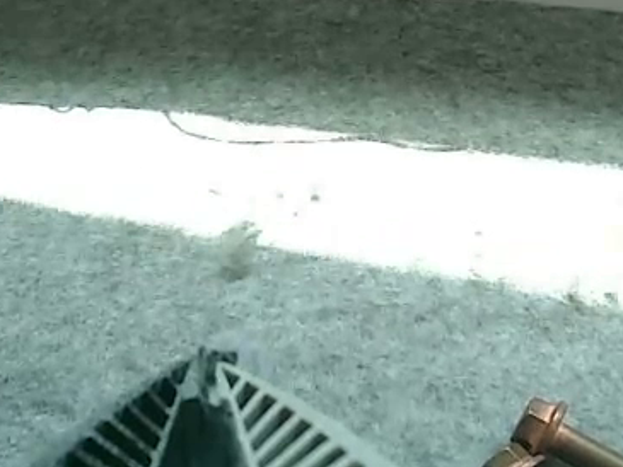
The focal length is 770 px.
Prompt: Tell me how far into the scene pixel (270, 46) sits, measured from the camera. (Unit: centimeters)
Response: Approx. 39.1 cm

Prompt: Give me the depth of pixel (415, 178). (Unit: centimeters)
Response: Approx. 32.2 cm

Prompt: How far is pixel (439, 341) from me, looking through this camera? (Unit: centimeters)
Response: Approx. 26.0 cm

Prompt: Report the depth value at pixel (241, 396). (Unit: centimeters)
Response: Approx. 12.3 cm

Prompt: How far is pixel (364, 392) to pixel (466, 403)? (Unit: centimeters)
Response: Approx. 3.2 cm

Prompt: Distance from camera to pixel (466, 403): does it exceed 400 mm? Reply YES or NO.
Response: NO

